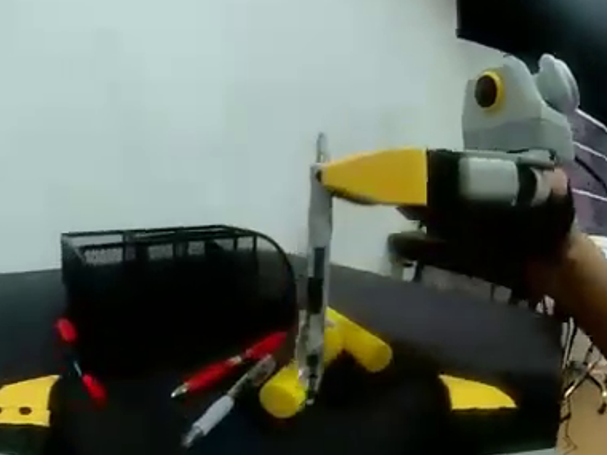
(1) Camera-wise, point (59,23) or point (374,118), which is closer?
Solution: Point (59,23)
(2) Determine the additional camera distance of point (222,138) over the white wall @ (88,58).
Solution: ~0.252 m
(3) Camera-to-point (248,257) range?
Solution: ~0.407 m
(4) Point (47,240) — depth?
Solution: ~0.469 m
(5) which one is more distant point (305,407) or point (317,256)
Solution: Point (305,407)
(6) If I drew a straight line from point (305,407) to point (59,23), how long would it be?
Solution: ~0.697 m
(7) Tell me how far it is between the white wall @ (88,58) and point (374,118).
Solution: ~0.938 m
